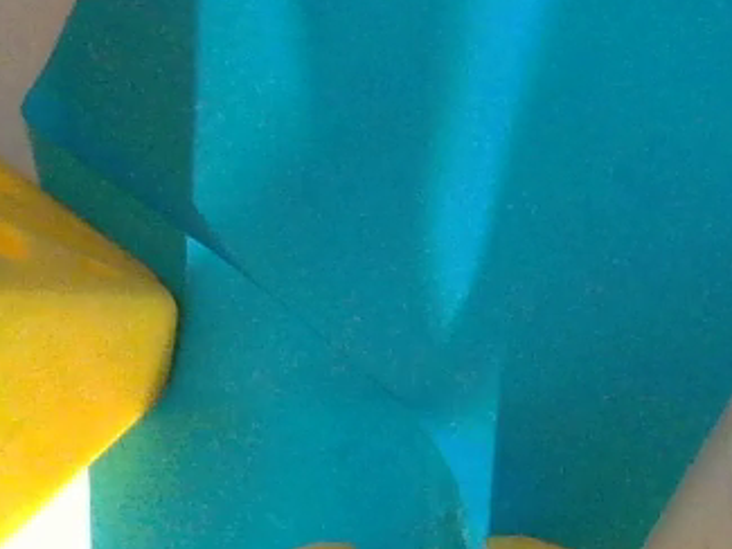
more distant of point (300, 475) / point (730, 259) = Point (300, 475)
point (440, 478) depth estimate = 9.9 centimeters
point (717, 475) range from camera = 8.7 centimeters
distance camera to point (361, 88) = 10.5 centimeters
camera range to point (532, 392) = 9.5 centimeters
point (514, 329) depth from viewpoint = 9.6 centimeters
